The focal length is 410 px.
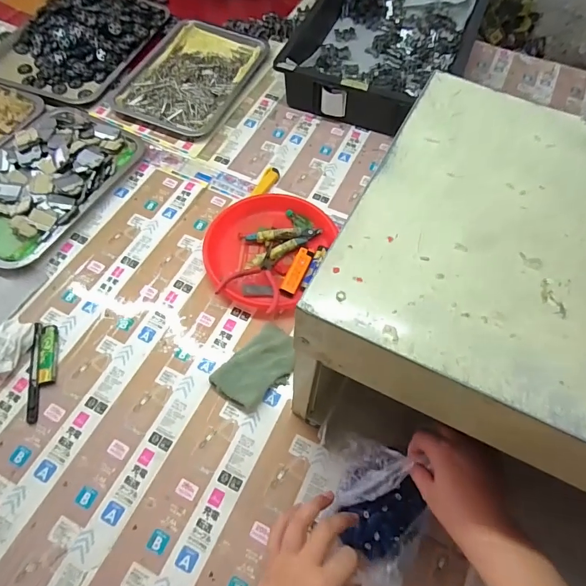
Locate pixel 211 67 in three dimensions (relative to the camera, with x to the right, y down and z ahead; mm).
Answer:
(-163, -450, 809)

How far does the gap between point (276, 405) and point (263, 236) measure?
0.823ft

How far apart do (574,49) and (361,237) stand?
1.918m

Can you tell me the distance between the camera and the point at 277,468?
0.471 meters

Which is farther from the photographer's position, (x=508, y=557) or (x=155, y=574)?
(x=155, y=574)

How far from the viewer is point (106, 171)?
0.659m

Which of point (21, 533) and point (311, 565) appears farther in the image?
point (21, 533)

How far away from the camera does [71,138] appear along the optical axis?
26.30 inches

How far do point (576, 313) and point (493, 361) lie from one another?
7.0cm

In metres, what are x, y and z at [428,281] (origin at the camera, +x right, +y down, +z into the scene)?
(0.092, -0.008, 0.273)

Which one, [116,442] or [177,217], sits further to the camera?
[177,217]

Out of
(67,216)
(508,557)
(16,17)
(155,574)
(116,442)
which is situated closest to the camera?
(508,557)

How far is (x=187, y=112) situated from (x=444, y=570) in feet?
2.556

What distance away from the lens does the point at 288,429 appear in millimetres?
494

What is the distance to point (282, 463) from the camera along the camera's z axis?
47.4 cm

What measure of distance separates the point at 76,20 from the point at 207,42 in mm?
260

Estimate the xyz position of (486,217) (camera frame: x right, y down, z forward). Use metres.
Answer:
(0.143, -0.056, 0.300)

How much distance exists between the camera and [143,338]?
547 mm

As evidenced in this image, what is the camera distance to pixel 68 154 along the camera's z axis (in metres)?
0.645

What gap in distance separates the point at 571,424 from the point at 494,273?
102mm

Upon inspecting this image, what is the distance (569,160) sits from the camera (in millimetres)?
334

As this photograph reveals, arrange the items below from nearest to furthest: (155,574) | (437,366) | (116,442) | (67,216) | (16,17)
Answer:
(437,366)
(155,574)
(116,442)
(67,216)
(16,17)

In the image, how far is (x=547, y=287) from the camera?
27.3 centimetres
